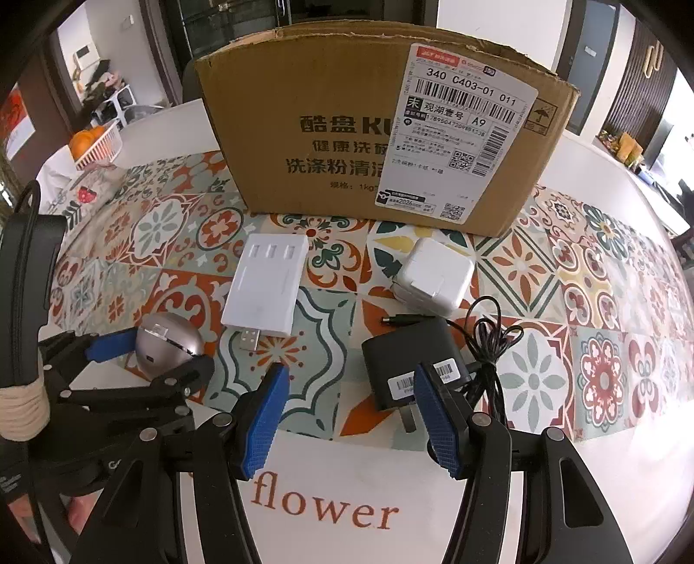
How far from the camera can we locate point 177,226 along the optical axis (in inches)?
9.06

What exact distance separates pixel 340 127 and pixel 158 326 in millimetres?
177

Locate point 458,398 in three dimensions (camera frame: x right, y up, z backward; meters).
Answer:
(0.039, -0.036, -0.087)

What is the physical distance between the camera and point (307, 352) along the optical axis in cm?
17.1

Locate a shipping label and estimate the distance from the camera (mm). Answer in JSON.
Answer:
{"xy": [450, 137], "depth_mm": 133}

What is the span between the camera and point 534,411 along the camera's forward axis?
0.475 ft

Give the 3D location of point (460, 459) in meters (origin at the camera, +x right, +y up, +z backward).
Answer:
(0.032, -0.047, -0.063)

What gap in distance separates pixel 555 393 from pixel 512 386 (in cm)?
4.3

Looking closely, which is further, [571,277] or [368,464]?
[571,277]

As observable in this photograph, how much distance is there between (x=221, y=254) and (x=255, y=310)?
80 millimetres

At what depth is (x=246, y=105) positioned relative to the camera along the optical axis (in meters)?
0.126

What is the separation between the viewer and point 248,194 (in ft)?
0.668

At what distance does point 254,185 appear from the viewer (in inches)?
7.62

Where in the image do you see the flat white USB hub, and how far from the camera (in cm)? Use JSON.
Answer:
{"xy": [266, 286], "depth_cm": 17.4}

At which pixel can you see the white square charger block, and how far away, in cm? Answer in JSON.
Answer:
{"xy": [433, 275], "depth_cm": 16.2}

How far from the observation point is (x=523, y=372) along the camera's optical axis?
158mm

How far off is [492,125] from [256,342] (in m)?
0.197

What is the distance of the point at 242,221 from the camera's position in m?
0.226

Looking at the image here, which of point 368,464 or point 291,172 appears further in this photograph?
point 291,172
